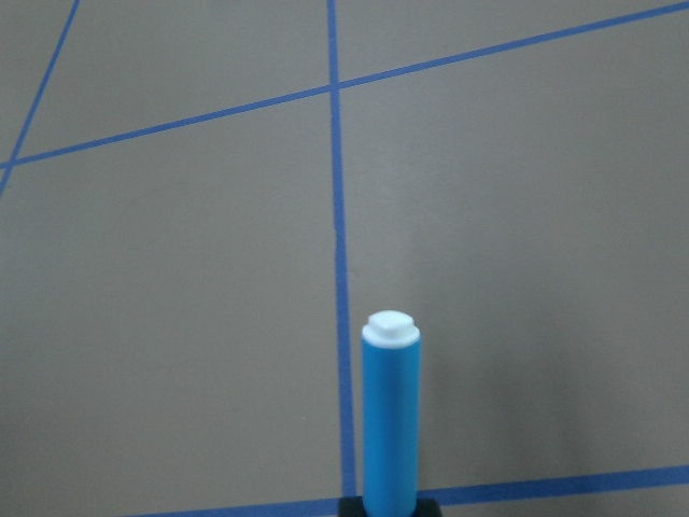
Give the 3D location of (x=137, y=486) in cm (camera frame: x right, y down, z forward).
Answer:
(-15.0, 16.6, 35.9)

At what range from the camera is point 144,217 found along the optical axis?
495mm

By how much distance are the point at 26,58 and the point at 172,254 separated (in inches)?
18.59

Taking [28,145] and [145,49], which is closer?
[28,145]

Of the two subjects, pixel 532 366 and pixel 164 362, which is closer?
pixel 532 366

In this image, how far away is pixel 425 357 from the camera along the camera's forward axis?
0.361 meters

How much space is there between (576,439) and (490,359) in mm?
72

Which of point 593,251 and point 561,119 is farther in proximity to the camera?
point 561,119

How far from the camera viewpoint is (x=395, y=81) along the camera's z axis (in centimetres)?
51.2

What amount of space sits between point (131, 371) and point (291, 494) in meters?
0.172

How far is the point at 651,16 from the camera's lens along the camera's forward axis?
0.476 m

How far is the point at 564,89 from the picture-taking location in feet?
1.494

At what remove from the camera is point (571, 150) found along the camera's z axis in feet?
1.383

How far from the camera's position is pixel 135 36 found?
2.194ft

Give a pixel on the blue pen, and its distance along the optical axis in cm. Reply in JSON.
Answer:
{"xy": [390, 414], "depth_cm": 16.3}

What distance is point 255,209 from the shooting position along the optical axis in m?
0.468

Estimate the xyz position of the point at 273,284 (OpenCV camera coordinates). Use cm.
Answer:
(-6.0, 2.4, 42.1)

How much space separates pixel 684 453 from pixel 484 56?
0.385 metres
